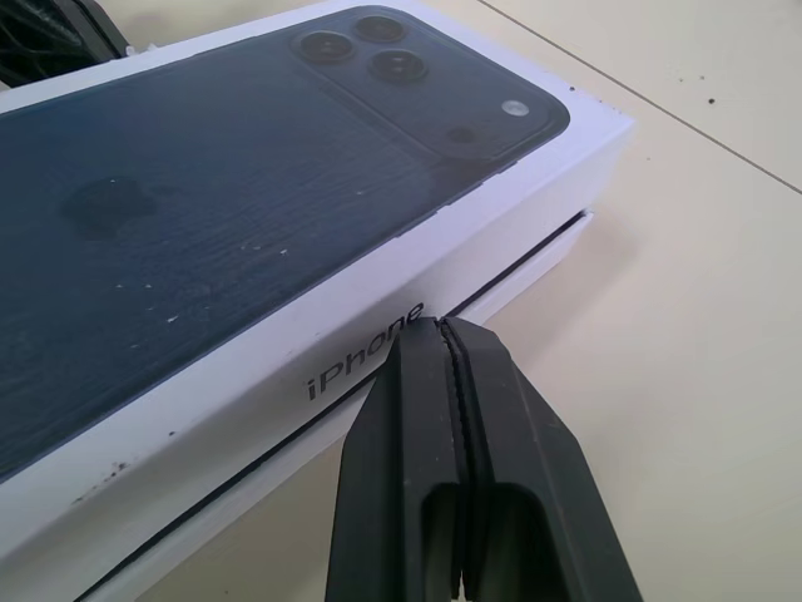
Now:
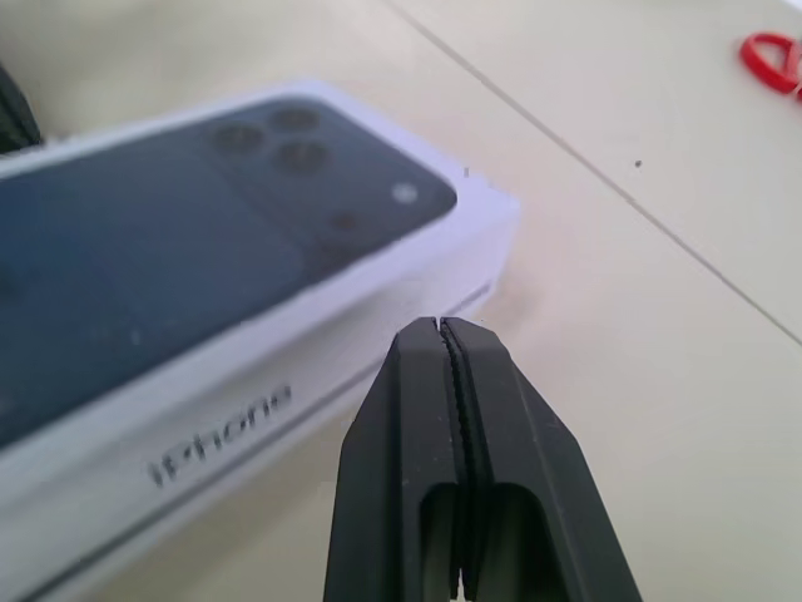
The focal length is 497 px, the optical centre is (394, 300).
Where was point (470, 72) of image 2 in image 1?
[523, 24]
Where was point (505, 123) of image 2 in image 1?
[567, 70]
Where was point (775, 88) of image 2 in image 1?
out of view
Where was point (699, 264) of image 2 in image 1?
out of view
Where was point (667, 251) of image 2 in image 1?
[763, 184]
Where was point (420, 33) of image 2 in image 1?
out of view
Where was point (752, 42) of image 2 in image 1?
out of view
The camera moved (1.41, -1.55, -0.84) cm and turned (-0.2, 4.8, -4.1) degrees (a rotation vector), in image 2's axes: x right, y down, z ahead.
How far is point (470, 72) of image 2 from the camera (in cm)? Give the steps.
Match in image 1: (523, 24)
Lens distortion: small
Corrected for the turn = (523, 24) rotated by (0.2, -4.8, 4.1) degrees = (499, 35)
Disparity in y = 35 - 72 = -37 px
Pixels from centre = 35 - 300 = -265 px
Depth = (focal length × move down - pixels from centre × move ahead) / disparity = (497 × (-1.55) - (-265) × (-0.84)) / (-37) = (-770.35 - 222.6) / (-37) = -992.95 / (-37) = 26.8 cm
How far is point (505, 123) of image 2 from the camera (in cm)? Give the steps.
Match in image 1: (567, 70)
Lens distortion: small
Corrected for the turn = (567, 70) rotated by (0.2, -4.8, 4.1) degrees = (537, 85)
Disparity in y = 85 - 123 = -38 px
Pixels from centre = 85 - 300 = -215 px
Depth = (focal length × move down - pixels from centre × move ahead) / disparity = (497 × (-1.55) - (-215) × (-0.84)) / (-38) = (-770.35 - 180.6) / (-38) = -950.95 / (-38) = 25.0 cm
